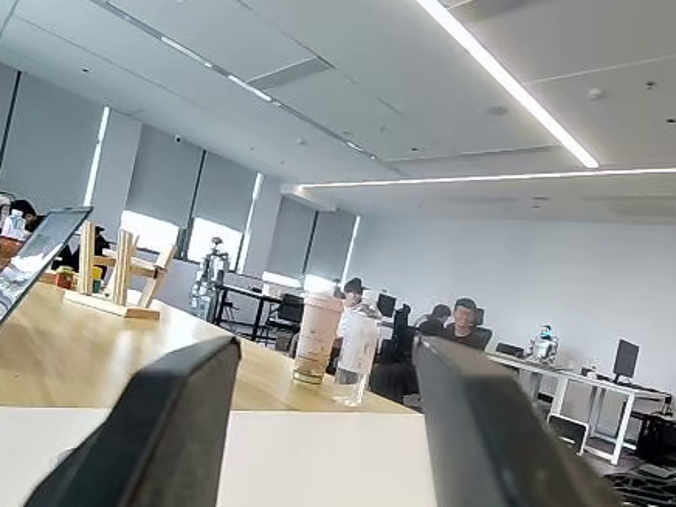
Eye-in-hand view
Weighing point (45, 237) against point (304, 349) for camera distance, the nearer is point (45, 237).
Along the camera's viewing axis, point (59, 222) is 749 millimetres out.
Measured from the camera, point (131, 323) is 965 millimetres away.
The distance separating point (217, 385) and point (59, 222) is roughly 796 millimetres.
